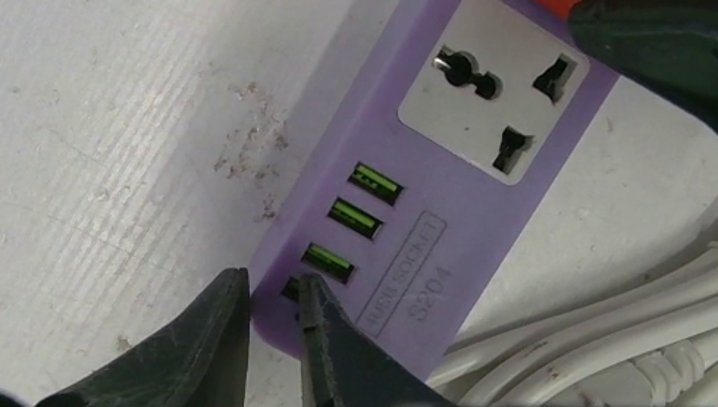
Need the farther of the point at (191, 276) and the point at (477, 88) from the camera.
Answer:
The point at (191, 276)
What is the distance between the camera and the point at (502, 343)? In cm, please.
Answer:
18.7 centimeters
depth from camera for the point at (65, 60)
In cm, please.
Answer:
15.9 centimeters
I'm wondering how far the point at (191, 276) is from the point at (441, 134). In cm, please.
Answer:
8.0 centimeters
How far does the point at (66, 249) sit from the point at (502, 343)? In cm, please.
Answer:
12.6 centimeters
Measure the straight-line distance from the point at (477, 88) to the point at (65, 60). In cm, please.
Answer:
10.4 centimeters
